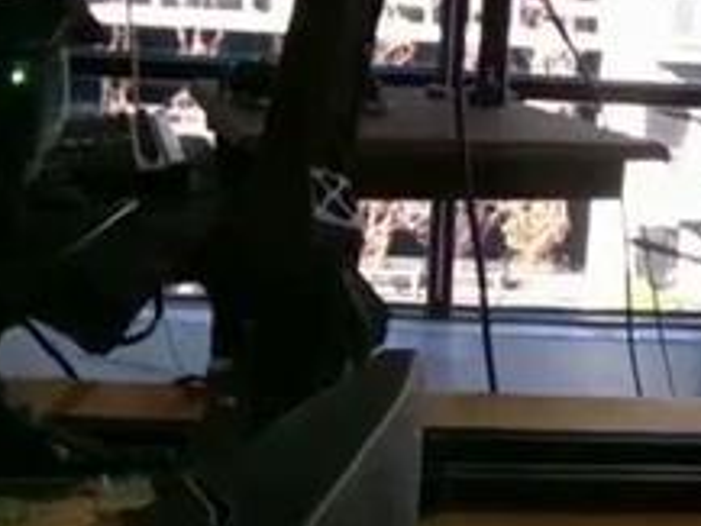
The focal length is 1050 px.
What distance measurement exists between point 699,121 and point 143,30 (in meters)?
1.86

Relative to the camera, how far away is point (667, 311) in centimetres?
341.6

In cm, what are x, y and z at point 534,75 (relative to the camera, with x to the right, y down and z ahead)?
(60.9, -62.0, 338.0)

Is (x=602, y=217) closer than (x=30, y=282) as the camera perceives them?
No

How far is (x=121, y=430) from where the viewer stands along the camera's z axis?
0.67 metres

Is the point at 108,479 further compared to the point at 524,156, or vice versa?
the point at 524,156

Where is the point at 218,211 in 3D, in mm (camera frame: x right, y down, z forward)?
(-69, -29, 586)

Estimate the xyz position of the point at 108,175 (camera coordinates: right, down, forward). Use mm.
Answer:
(-234, -88, 1083)

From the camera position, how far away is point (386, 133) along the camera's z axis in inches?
45.36

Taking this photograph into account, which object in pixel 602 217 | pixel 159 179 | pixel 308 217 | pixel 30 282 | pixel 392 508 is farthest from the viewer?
pixel 602 217

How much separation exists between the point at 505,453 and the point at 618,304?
9.593 feet

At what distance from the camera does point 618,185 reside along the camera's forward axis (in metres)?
1.09

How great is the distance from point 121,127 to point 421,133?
0.38m

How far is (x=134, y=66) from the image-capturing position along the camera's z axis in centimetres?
356.2

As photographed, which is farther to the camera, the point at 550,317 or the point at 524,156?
the point at 550,317

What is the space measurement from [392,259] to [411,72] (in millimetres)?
725

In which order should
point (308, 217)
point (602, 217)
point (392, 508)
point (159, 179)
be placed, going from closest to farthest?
point (392, 508)
point (308, 217)
point (159, 179)
point (602, 217)

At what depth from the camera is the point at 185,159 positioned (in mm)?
1152

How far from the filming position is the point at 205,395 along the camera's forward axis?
732mm

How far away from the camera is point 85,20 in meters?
0.45

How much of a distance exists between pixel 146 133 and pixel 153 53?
2.38 meters

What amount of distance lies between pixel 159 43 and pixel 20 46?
126.52 inches

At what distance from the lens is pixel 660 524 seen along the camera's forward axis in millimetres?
581
